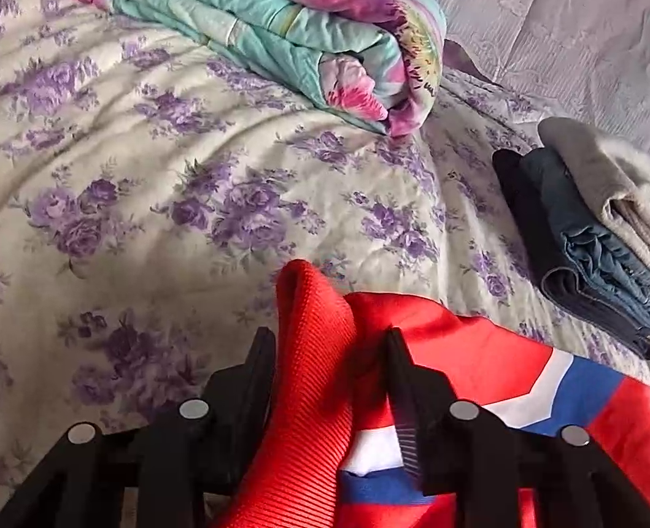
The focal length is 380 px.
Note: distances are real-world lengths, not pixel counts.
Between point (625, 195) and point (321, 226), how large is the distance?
264mm

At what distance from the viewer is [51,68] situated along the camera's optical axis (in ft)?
0.56

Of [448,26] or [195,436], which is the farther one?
[448,26]

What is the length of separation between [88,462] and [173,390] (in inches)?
2.32

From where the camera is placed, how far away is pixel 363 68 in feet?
0.88

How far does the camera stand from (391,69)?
0.27 m

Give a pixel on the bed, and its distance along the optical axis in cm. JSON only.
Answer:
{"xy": [24, 164], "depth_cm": 13.2}

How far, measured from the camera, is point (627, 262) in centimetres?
28.6

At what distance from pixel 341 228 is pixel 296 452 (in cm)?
12.9

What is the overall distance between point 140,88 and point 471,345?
24.3 cm

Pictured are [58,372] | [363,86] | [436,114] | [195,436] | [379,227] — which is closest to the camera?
[195,436]

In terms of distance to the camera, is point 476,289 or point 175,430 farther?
point 476,289

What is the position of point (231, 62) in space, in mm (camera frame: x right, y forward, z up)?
(-77, 273, 165)

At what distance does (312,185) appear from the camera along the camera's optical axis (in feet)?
0.69

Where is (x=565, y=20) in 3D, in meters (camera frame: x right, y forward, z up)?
(0.436, 0.471, 0.434)

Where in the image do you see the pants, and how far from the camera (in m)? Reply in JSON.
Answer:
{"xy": [593, 242], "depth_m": 0.276}

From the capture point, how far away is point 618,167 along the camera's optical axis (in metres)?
0.27

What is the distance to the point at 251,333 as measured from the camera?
0.466 feet

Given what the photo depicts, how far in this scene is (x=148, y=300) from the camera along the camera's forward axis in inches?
5.21
